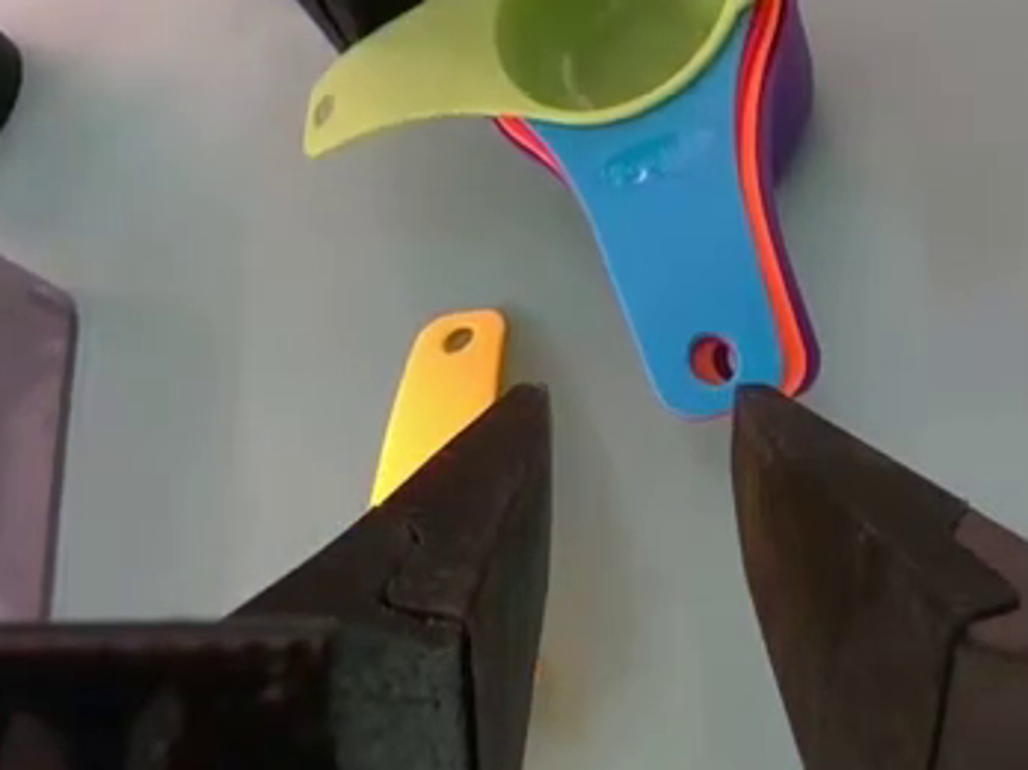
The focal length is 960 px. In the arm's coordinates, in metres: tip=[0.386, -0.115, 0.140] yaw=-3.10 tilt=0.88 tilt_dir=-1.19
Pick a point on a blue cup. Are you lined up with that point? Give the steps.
Blue cup: at (673, 247)
Spot straight below the gripper: (825, 586)
Offset right in the picture ≈ -0.015 m
Offset up in the picture ≈ 0.063 m
Picture right, in the arm's axes = (cos(yaw), sin(yaw)) = (cos(-3.10), sin(-3.10)) = (-0.999, -0.042)
Picture up, in the arm's axes = (-sin(yaw), cos(yaw)) = (0.042, -0.999)
Move = offset right × picture right + offset up × picture up = -0.015 × (-0.999, -0.042) + 0.063 × (0.042, -0.999) = (0.018, -0.062) m
New position = tip + move = (0.386, -0.115) + (0.018, -0.062) = (0.404, -0.177) m
Length of the move = √(0.018² + (-0.062)²) = 0.065 m
Lined up (within 0.02 m)? 0.065 ≥ 0.02, so no
